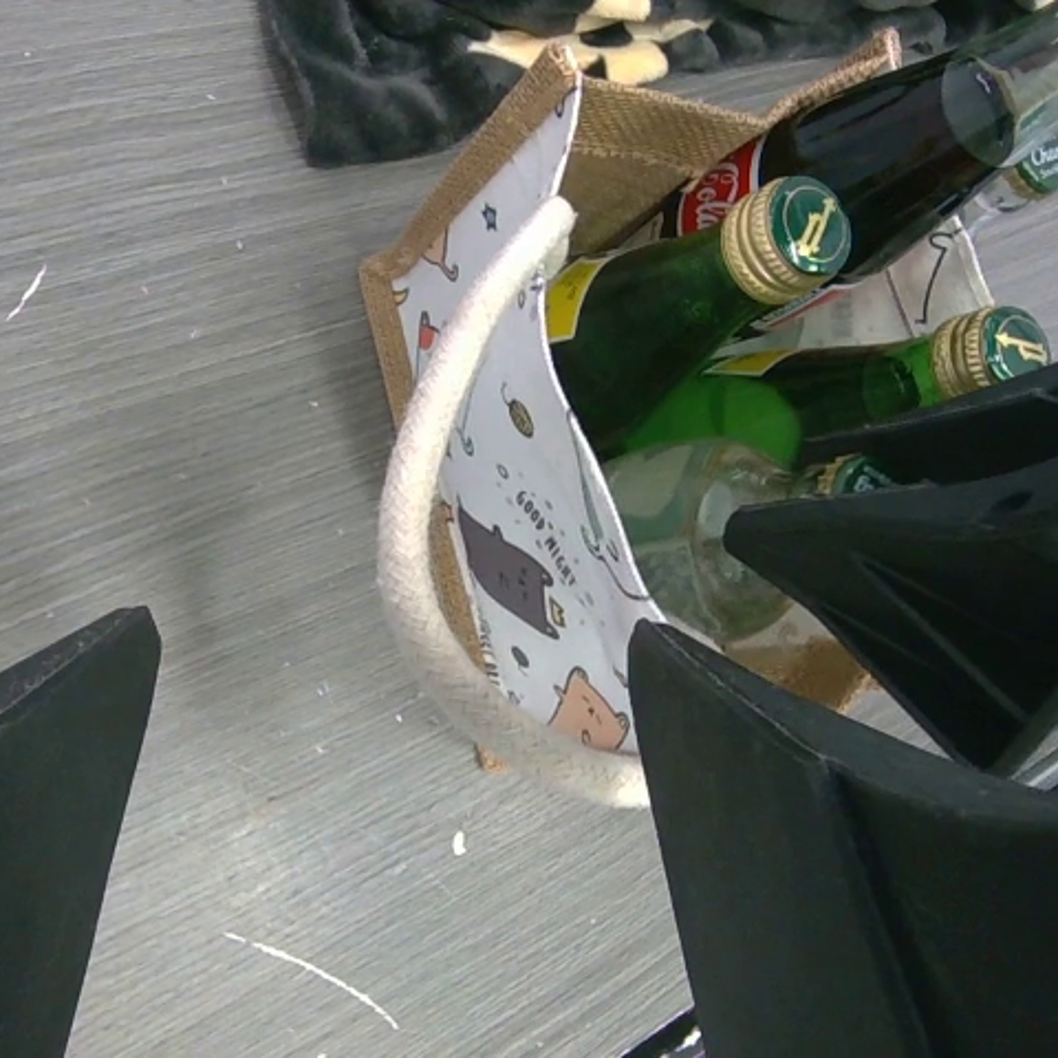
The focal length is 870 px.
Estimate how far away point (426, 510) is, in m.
0.157
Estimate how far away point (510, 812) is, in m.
0.360
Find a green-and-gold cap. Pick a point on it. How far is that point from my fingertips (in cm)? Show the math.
Where the fingertips would meet: pixel (391, 632), depth ≈ 14.9 cm
Green-and-gold cap: pixel (787, 232), depth ≈ 19.8 cm
Ahead = object depth - fingertip depth = 19.8 - 14.9 = 4.9 cm
Right of the fingertips ≈ 9.1 cm
Down from the fingertips ≈ -8.6 cm
Straight-line distance = sqrt(ahead^2 + right^2 + down^2) = sqrt(4.9^2 + 9.1^2 + (-8.6)^2) = 13.4 cm
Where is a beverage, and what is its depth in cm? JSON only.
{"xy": [679, 494], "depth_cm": 24.1}
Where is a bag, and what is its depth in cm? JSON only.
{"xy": [514, 640], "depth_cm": 30.7}
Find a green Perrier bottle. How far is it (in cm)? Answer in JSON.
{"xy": [772, 397], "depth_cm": 27.6}
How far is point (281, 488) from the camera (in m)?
0.341
